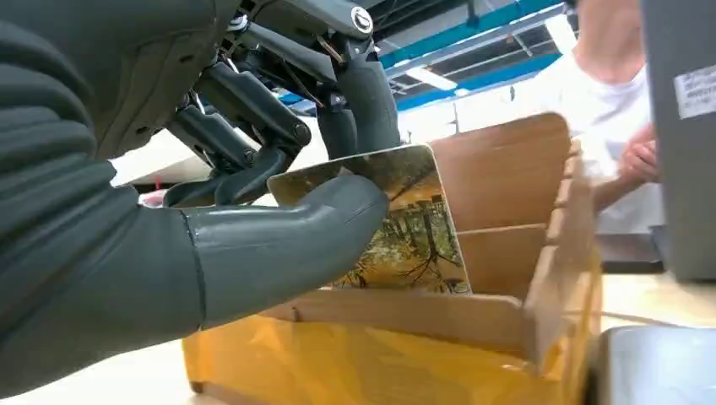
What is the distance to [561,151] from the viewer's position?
7.75 inches
